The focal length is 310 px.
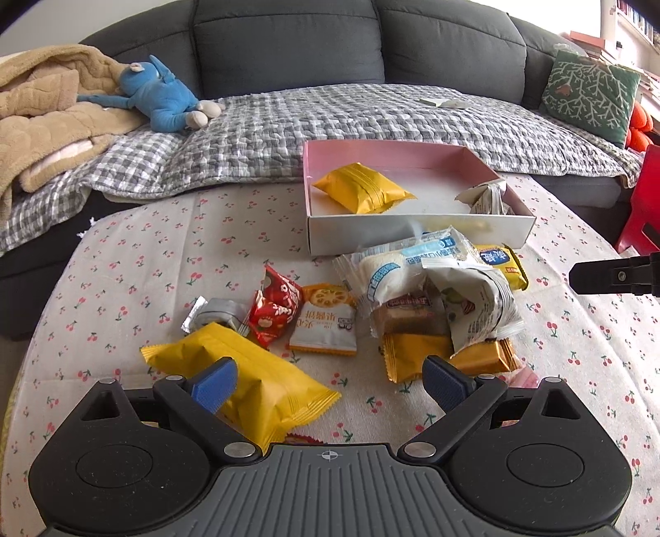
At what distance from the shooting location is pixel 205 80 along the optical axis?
2.321 ft

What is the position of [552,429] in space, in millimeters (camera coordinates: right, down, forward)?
(56, 36, 56)

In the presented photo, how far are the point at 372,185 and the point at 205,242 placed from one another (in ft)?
0.65

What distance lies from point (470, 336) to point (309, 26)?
0.95 m

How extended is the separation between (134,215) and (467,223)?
0.44m

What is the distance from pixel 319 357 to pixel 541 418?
178mm

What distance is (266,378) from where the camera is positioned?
167 mm

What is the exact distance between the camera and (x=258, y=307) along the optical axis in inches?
8.76

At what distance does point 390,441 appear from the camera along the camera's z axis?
0.18m

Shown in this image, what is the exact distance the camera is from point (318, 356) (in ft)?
0.75

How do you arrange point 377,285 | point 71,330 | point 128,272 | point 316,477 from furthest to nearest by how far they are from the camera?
point 128,272 → point 71,330 → point 377,285 → point 316,477

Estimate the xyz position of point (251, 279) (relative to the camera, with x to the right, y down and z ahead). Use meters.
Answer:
(-0.077, -0.006, 0.290)

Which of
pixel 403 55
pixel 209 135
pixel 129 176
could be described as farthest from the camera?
pixel 403 55

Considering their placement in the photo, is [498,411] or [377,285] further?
[377,285]

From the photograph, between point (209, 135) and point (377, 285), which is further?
point (209, 135)

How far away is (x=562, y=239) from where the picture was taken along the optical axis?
13.08 inches

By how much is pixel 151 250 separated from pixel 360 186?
0.844ft

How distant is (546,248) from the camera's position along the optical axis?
31.7 cm

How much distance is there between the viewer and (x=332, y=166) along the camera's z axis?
0.43 meters

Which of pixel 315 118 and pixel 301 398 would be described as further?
pixel 315 118

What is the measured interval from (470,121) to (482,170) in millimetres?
172

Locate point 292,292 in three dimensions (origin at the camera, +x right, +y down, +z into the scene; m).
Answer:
(-0.031, 0.005, 0.247)

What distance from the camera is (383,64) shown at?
31.65 inches
